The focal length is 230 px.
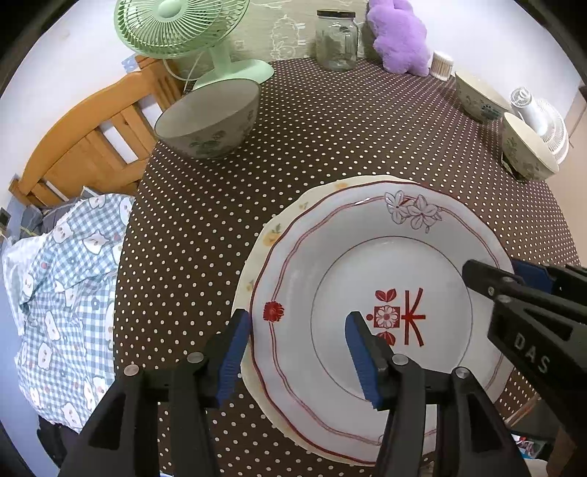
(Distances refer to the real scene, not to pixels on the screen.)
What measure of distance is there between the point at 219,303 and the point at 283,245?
0.08 m

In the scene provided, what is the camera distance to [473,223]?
12.8 cm

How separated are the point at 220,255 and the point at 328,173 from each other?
0.14 meters

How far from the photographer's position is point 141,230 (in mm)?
214

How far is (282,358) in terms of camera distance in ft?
0.38

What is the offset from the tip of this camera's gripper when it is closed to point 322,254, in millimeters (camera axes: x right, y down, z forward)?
(17, -36, 12)

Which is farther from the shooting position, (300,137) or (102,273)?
(102,273)

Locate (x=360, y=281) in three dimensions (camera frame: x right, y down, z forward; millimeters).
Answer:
(42, 17, 143)

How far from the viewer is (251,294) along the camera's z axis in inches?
5.11

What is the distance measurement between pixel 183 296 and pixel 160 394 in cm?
13.0

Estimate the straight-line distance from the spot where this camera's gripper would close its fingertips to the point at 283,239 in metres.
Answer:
0.05

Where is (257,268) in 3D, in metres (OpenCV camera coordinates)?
(-0.024, 0.008, 0.138)

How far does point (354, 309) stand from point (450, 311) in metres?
0.07

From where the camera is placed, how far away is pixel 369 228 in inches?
5.77

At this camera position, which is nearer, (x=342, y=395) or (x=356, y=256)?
(x=342, y=395)

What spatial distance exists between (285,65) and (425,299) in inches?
20.05

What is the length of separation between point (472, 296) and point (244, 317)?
0.508ft

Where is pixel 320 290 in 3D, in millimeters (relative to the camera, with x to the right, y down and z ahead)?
(16, 22, 140)

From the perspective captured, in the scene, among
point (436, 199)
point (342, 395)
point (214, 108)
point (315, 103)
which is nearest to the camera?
point (342, 395)

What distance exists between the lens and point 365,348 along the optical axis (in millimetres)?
83

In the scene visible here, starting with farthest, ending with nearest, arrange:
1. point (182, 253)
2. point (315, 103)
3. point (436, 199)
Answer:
point (315, 103) > point (182, 253) > point (436, 199)

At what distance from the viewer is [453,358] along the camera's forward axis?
0.11 m

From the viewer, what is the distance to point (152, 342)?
16.6 centimetres

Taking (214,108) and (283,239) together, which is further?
(214,108)

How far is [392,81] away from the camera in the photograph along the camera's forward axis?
0.31 m

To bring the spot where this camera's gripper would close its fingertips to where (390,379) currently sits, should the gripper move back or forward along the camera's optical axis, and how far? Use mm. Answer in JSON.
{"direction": "back", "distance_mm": 64}

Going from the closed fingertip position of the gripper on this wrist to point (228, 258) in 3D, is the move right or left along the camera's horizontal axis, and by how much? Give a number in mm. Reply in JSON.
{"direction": "left", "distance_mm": 59}
